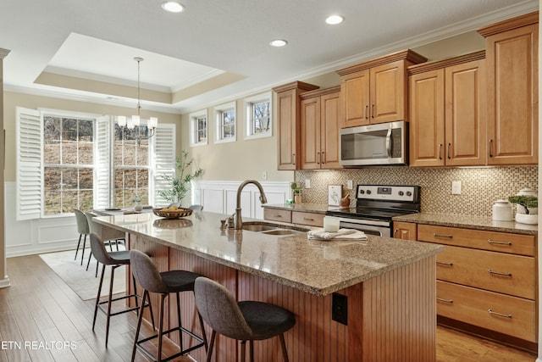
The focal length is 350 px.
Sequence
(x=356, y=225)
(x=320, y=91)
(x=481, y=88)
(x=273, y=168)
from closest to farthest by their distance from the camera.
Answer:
(x=481, y=88) < (x=356, y=225) < (x=320, y=91) < (x=273, y=168)

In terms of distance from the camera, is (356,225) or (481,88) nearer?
(481,88)

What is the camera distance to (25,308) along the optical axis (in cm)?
342

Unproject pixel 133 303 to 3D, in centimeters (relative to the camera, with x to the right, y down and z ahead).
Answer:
(-133, 119, 337)

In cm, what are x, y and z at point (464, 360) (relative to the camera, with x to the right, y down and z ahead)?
(134, 125, 242)

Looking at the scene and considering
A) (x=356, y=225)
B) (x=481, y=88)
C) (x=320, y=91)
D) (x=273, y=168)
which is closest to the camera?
(x=481, y=88)

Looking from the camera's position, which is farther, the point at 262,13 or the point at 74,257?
the point at 74,257

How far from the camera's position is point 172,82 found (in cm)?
649

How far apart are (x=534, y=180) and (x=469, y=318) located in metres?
1.25

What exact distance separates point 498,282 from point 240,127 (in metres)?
4.39

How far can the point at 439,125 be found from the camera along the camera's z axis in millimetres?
3191

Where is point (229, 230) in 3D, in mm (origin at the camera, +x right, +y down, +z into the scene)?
(-296, 354, 2516)

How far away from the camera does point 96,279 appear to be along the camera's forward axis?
14.3ft

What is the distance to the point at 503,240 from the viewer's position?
2.55m

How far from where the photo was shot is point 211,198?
6.71 m

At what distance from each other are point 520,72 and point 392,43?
141 centimetres

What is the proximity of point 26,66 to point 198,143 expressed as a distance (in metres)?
3.16

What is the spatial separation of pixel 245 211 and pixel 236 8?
3.43 meters

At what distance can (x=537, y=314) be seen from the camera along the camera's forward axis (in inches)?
95.4

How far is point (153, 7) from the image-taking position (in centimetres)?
293

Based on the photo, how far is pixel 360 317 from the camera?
1.42 metres

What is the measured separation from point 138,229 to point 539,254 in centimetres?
273
